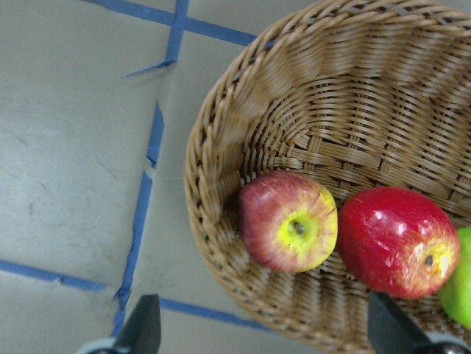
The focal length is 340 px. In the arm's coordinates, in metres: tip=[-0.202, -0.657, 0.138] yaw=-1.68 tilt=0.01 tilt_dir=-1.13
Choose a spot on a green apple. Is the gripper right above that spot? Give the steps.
Green apple: pixel (455, 293)
Going straight down, the gripper lands at: (255, 258)
Gap right in the image ~ 0.146 m
Gap up in the image ~ -0.035 m
Image right, in the arm's axes = (cos(yaw), sin(yaw)) = (cos(-1.68), sin(-1.68)) = (-0.109, -0.994)
Image up, in the arm's axes = (-sin(yaw), cos(yaw)) = (0.994, -0.109)
Move = gap right * image right + gap up * image up = 0.146 * (-0.109, -0.994) + (-0.035) * (0.994, -0.109) = (-0.051, -0.141) m
Target = tip + move = (-0.202, -0.657) + (-0.051, -0.141) = (-0.253, -0.798) m
Length of the move = sqrt((-0.051)**2 + (-0.141)**2) = 0.150 m
Lined up (within 0.02 m)? 0.150 >= 0.02, so no
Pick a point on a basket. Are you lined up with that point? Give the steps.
Basket: pixel (349, 95)
Going straight down, the gripper lands at: (255, 258)
Gap right in the image ~ 0.078 m
Gap up in the image ~ 0.112 m
Image right, in the arm's axes = (cos(yaw), sin(yaw)) = (cos(-1.68), sin(-1.68)) = (-0.109, -0.994)
Image up, in the arm's axes = (-sin(yaw), cos(yaw)) = (0.994, -0.109)
Move = gap right * image right + gap up * image up = 0.078 * (-0.109, -0.994) + 0.112 * (0.994, -0.109) = (0.103, -0.090) m
Target = tip + move = (-0.202, -0.657) + (0.103, -0.090) = (-0.099, -0.747) m
Length of the move = sqrt(0.103**2 + (-0.090)**2) = 0.137 m
Lined up (within 0.02 m)? 0.137 >= 0.02, so no
